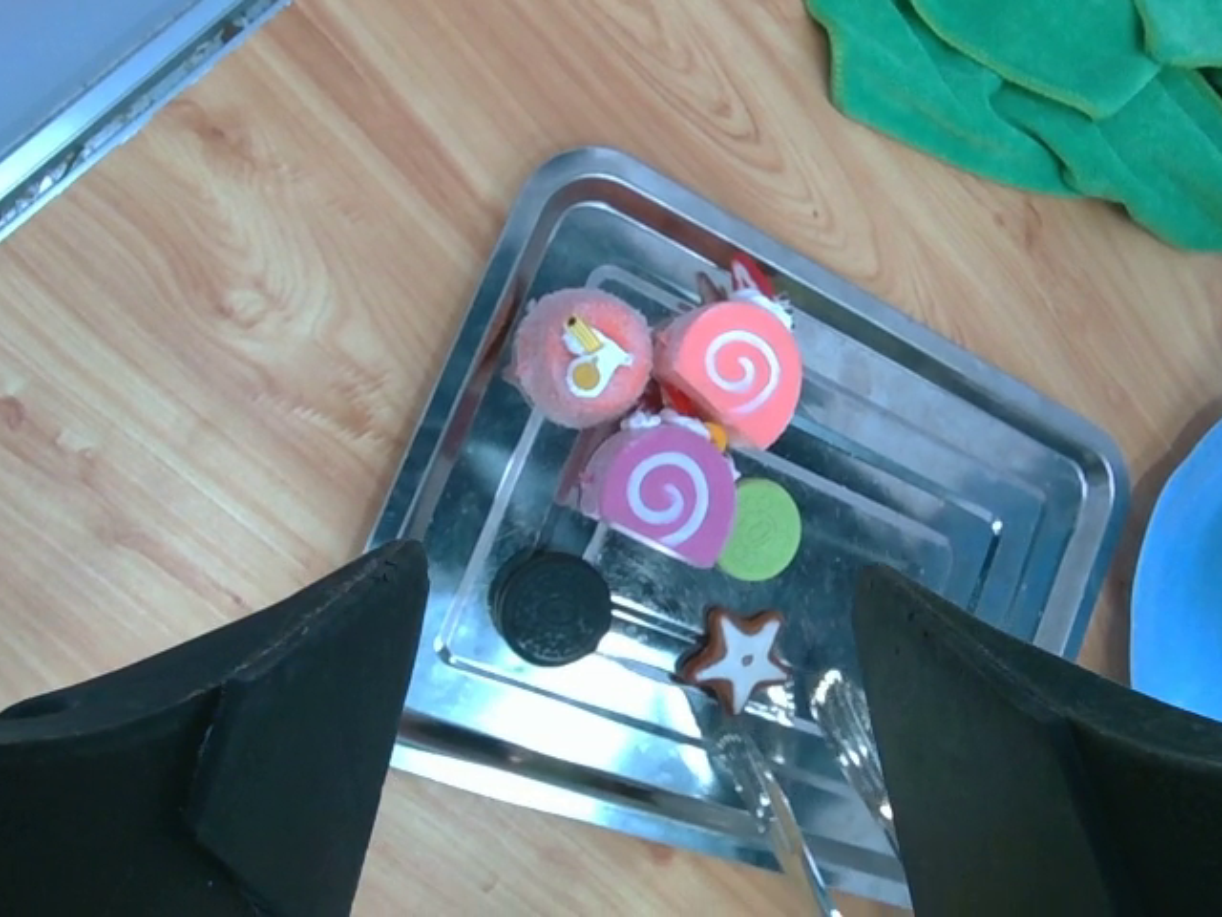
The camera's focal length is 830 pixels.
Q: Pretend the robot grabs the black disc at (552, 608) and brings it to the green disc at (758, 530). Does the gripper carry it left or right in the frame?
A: Right.
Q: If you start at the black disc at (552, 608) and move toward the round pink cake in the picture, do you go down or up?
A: Up.
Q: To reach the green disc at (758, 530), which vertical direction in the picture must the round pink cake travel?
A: Down.
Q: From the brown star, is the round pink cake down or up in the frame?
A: Up.
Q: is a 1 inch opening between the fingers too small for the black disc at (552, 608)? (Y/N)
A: Y.
